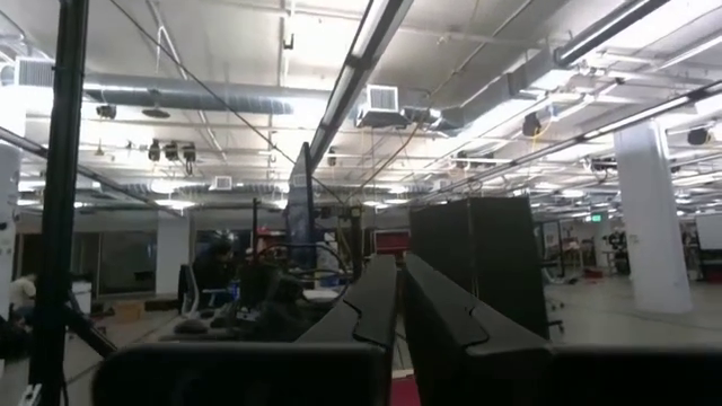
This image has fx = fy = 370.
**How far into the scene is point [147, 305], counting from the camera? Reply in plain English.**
4.80 meters or so.

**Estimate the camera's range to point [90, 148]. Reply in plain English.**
Roughly 4.76 meters from the viewpoint.

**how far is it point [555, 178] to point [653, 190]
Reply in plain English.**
About 1.26 meters.

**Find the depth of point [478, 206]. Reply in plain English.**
Somewhere near 4.22 meters.

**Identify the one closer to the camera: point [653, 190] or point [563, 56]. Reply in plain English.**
It's point [563, 56].

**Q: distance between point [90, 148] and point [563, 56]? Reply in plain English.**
Around 5.59 meters.

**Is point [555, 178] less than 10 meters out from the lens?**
Yes

